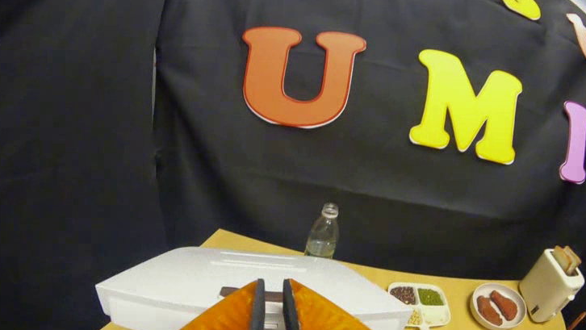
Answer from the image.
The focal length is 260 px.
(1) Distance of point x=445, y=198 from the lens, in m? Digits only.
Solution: 0.604
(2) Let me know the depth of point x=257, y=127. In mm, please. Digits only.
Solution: 648
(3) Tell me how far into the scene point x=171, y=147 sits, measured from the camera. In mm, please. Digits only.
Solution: 714
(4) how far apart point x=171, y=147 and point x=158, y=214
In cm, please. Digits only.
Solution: 24.8
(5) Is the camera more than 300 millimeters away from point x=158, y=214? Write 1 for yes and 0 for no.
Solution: 1
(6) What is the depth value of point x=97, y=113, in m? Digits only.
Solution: 0.494
